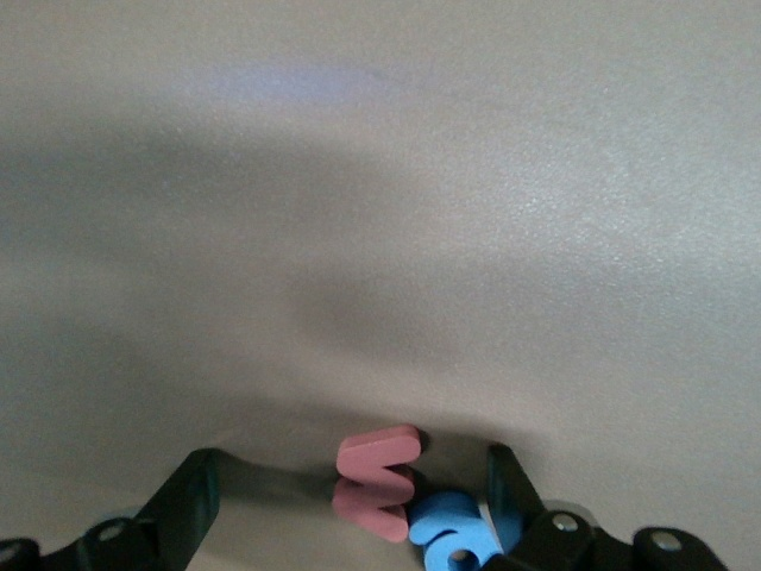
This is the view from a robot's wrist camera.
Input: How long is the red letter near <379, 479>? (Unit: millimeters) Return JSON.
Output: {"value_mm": 33}
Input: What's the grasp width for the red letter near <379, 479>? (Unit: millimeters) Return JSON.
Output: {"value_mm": 23}
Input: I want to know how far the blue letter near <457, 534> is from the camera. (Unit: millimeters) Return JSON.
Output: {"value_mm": 138}
